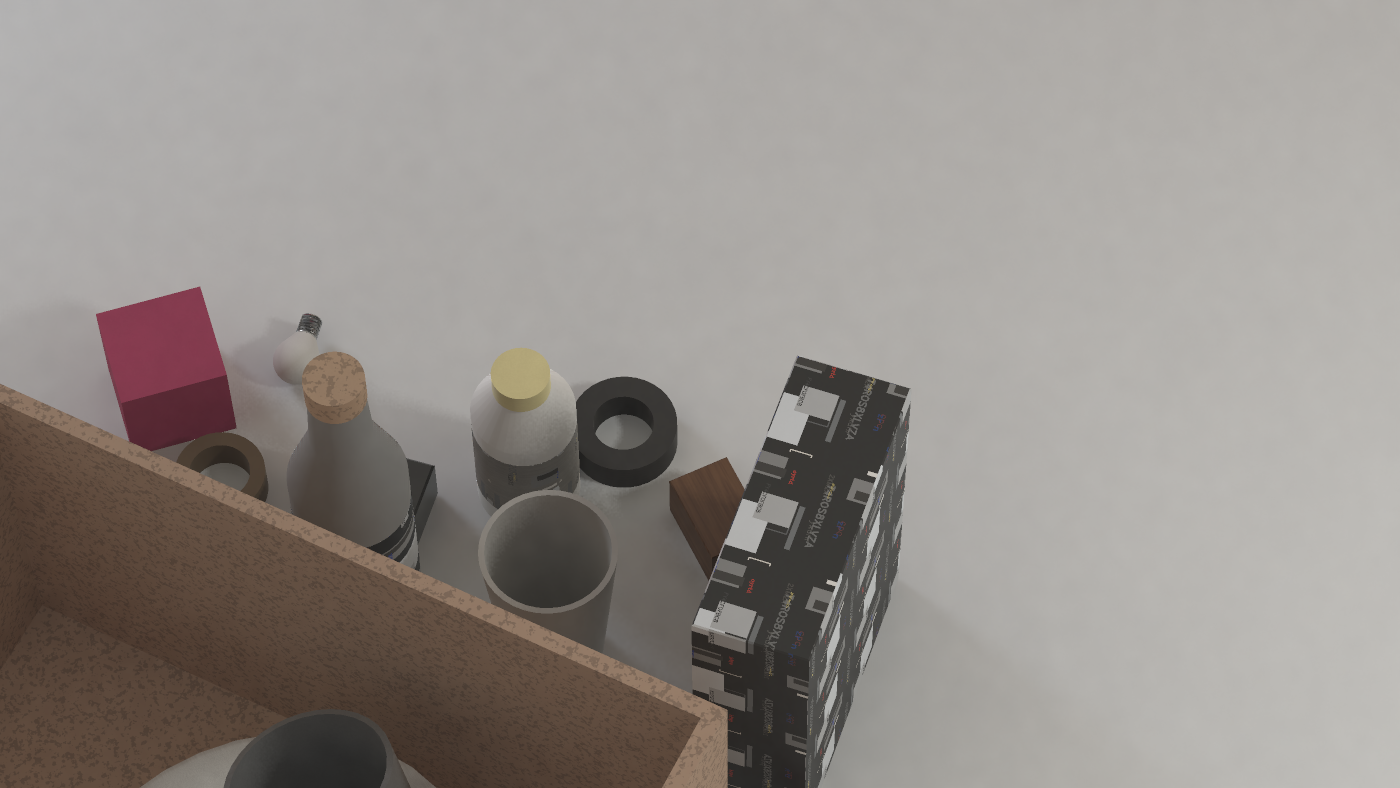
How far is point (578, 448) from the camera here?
7.802 ft

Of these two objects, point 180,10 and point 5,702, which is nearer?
point 5,702

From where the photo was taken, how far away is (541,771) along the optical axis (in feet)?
7.356

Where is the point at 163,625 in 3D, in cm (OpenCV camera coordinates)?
(-27.1, 11.7, 232.0)

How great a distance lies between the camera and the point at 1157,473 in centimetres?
241.5

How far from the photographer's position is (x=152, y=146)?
252.1cm

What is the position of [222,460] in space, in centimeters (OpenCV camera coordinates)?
(-25.1, 3.5, 241.9)

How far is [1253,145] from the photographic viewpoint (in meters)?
2.518

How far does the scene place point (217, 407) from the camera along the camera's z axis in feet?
7.899

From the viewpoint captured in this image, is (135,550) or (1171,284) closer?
(135,550)

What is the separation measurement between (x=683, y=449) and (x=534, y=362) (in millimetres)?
139

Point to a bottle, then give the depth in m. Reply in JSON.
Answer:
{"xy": [523, 430], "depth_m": 2.323}

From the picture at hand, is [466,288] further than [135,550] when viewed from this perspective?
Yes

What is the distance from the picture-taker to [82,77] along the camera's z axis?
2544 mm

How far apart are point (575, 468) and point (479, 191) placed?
203 mm

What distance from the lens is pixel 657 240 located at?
2.489 metres

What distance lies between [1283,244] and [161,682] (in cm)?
64.7

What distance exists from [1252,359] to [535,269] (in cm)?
38.7

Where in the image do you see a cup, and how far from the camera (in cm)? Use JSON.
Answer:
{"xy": [552, 563], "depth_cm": 233.3}
